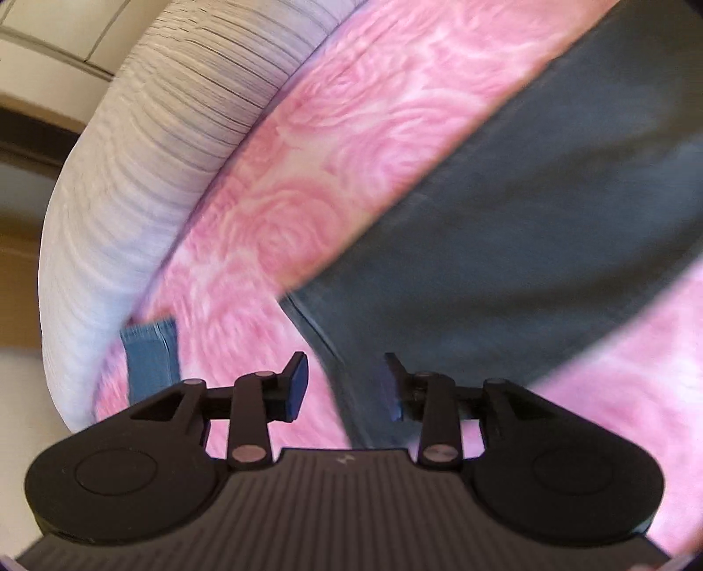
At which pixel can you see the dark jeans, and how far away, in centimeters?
(528,246), 16.4 centimeters

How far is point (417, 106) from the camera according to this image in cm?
21.5

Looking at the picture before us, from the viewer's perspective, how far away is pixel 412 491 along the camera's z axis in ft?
0.168

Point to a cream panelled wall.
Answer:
(48, 48)

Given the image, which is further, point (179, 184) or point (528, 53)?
point (179, 184)

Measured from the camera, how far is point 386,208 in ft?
0.707

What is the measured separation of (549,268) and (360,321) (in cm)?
12.4

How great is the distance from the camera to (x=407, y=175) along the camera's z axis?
210 millimetres

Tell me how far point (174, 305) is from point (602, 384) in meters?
0.403

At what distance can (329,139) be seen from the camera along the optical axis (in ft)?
0.835

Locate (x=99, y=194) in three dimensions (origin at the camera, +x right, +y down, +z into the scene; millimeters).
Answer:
(-299, -112, 294)

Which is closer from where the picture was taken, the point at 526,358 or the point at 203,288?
the point at 526,358

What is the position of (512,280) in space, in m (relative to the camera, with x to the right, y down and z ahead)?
(0.091, -0.005, 0.167)

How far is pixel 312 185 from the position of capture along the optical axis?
0.257 meters

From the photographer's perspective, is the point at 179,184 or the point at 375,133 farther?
the point at 179,184

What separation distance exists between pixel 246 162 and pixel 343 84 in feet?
0.417

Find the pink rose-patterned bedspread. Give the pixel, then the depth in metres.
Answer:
(334,184), 0.244 metres

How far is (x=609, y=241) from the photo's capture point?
0.137 meters

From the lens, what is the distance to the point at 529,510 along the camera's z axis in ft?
0.135

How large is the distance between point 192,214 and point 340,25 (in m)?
0.279
